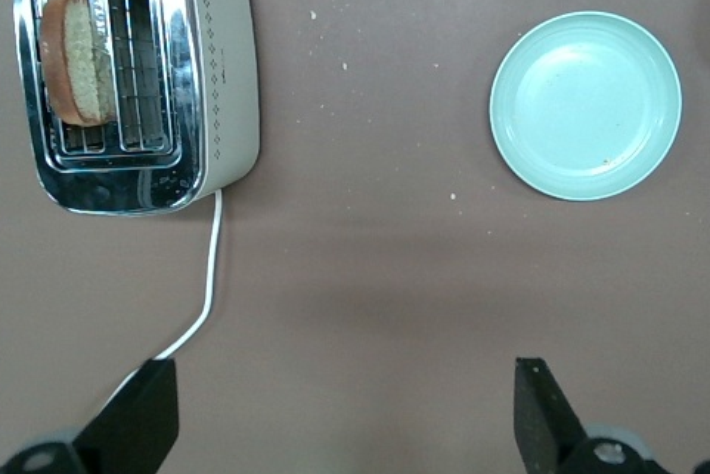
* **the plate at (588, 87) span across (metres):** 0.196
* **the plate at (588, 87) depth from viewpoint (metres):** 0.607
